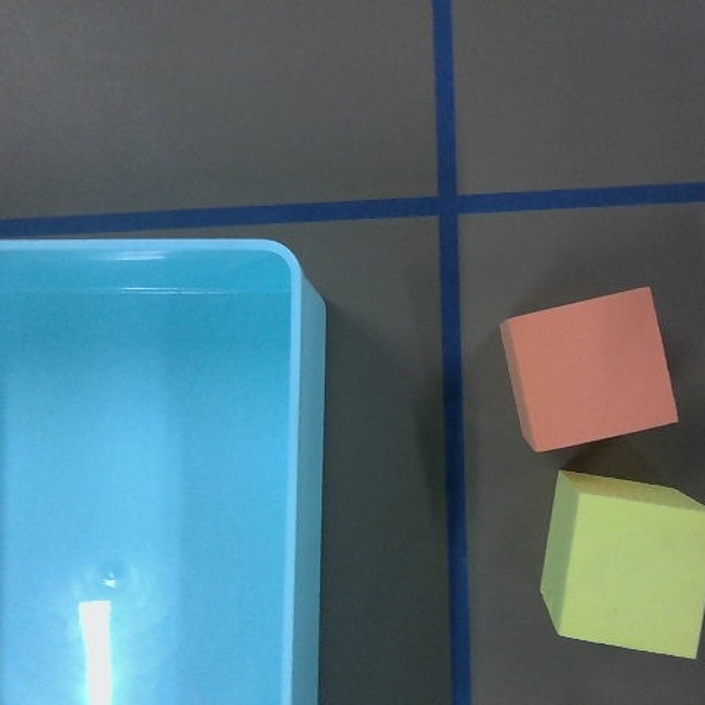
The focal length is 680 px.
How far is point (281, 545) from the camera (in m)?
0.36
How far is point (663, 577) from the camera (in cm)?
29.5
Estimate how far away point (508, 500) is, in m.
0.35
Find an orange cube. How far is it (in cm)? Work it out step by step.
Pixel: (589, 373)
Endpoints: (574, 304), (603, 436)
Apparent size = √((603 − 574)² + (436 − 304)²) = 135 px
Real size ≈ 5.9 cm
Distance = focal length × real size ÷ apparent size = 680 × 5.9 ÷ 135 = 29.7 cm
